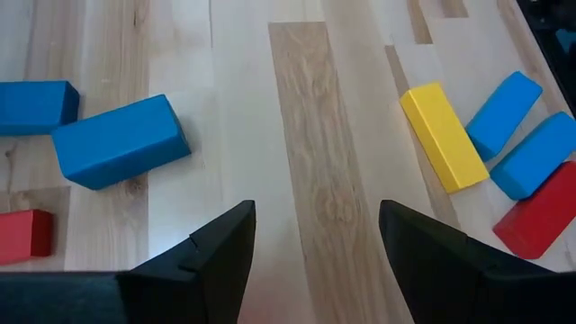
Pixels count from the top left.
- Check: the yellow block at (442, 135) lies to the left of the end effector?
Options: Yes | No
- No
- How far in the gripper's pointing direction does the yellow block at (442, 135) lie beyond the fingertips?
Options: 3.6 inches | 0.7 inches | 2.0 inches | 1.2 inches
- 3.6 inches
